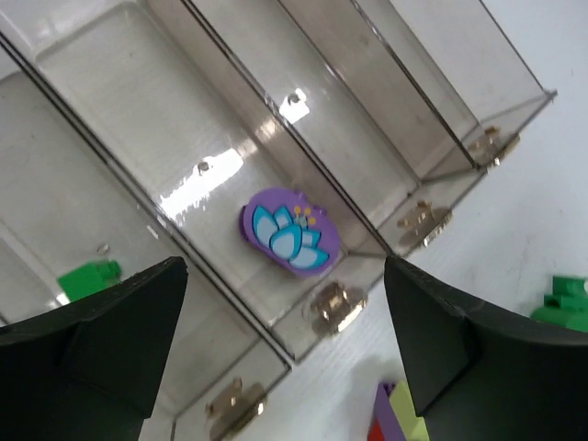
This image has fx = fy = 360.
Which direction, right or left, in the image should the green lego at (96, 276) be carried to place it onto the purple lego at (292, 230)?

right

If you swept your gaze across the photo from one side edge to the other, which edge, left or right, should you start from to reach the green lego at (96, 276) as early as possible?

left

